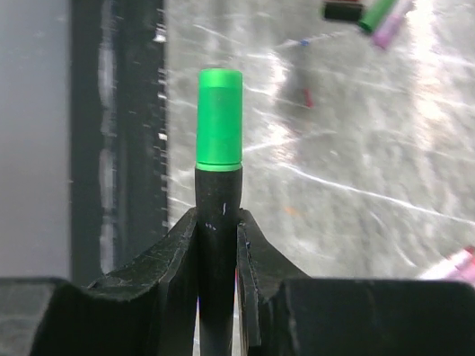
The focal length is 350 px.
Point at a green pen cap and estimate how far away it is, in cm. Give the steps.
Position in the image: (219, 111)
Endpoints: (219, 68), (219, 171)
Span in pixels = 171 - 68 = 103 px
Real span ~ 3.3 cm
Distance = focal length * real span / span in pixels = 350 * 3.3 / 103 = 11.2 cm
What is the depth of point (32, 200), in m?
0.383
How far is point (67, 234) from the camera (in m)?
0.358
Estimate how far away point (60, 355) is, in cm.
3.4
